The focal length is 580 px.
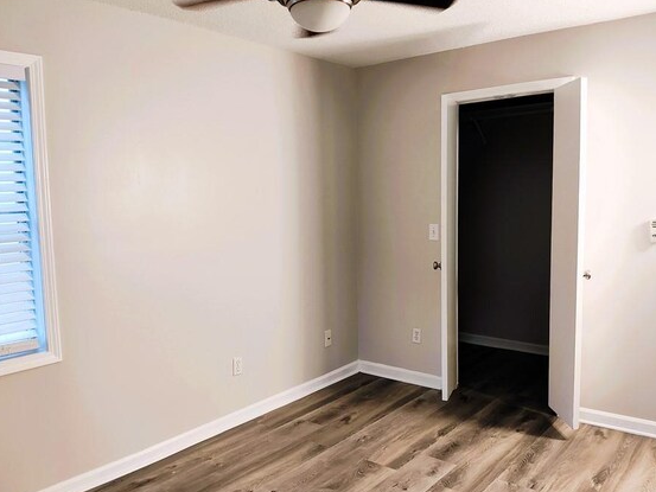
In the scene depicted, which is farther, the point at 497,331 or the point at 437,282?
the point at 497,331

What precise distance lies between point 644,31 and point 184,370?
10.4 ft

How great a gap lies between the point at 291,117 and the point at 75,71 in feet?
4.92

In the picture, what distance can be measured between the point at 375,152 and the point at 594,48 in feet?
5.32

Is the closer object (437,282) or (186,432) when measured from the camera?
(186,432)

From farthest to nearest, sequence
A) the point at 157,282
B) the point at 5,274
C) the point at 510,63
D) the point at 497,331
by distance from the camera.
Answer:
the point at 497,331, the point at 510,63, the point at 157,282, the point at 5,274

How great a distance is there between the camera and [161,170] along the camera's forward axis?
3.08 meters

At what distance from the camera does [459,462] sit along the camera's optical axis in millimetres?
3038

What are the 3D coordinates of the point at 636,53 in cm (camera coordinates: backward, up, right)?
(-319, 106, 171)

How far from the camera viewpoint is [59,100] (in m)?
2.65

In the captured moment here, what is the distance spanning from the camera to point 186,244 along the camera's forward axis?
3.22 metres

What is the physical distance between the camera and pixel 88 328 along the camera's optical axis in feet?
9.15

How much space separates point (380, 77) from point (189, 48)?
5.23 ft

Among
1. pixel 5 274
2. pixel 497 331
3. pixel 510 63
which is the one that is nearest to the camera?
pixel 5 274

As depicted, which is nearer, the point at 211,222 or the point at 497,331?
the point at 211,222

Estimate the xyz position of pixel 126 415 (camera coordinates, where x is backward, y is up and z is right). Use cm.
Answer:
(-297, -88, -104)

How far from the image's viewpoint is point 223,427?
11.4 ft

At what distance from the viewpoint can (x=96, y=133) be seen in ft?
9.14

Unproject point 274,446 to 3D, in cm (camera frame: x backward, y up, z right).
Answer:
(-328, -115, -31)

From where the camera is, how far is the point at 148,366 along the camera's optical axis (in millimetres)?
3064

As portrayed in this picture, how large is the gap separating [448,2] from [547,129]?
303cm

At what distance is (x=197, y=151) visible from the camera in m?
3.26

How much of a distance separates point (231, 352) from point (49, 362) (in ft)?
3.71
